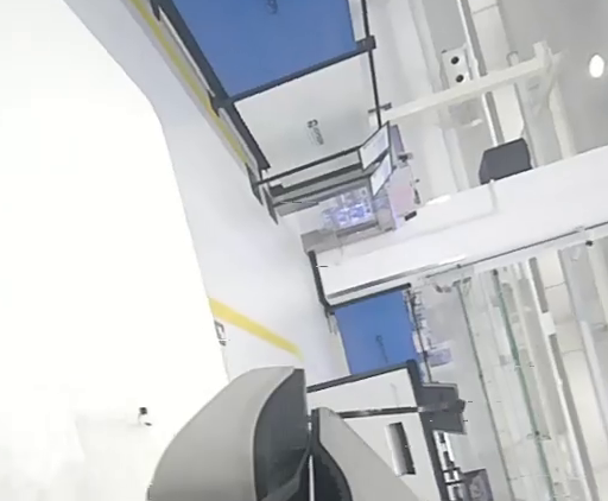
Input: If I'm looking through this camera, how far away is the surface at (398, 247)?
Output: 173.7 in
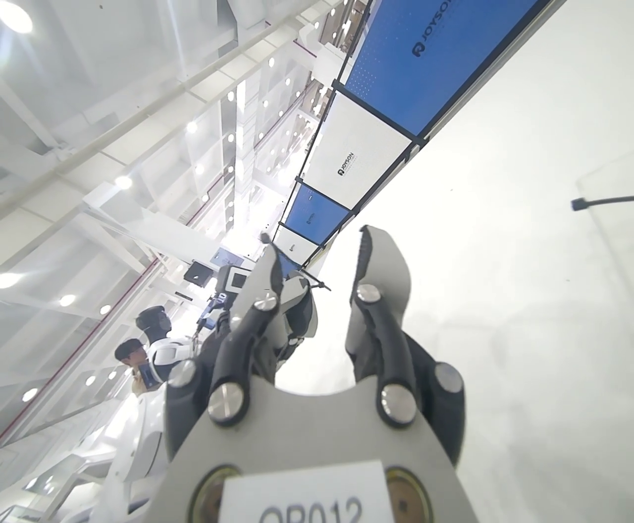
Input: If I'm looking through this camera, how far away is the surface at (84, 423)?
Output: 233.5 in
